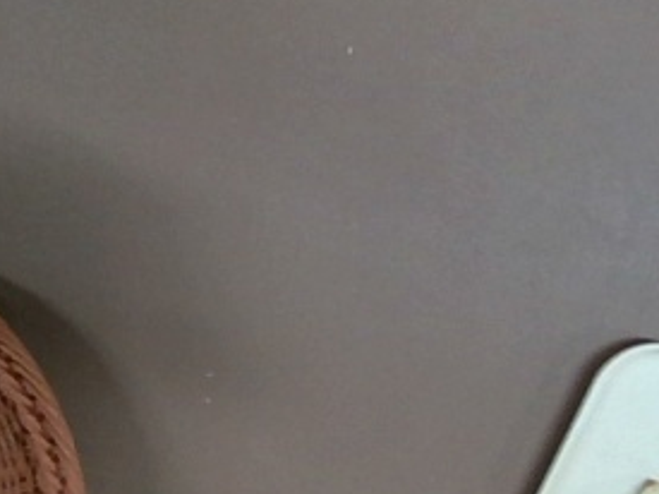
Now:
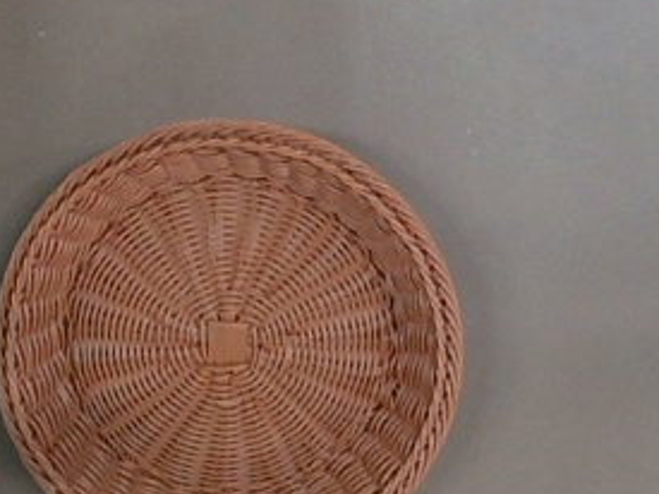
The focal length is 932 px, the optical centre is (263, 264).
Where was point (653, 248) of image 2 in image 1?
out of view
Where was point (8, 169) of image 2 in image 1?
out of view
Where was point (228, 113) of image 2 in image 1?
out of view
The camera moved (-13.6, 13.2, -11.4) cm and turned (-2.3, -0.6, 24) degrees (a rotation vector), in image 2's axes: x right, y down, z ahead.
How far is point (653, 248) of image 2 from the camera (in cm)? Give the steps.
Same point in image 1: out of view, so can't triangulate
Depth by eye: about 62.2 cm
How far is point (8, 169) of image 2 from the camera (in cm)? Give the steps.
Same point in image 1: out of view, so can't triangulate
Depth by eye: about 61.7 cm
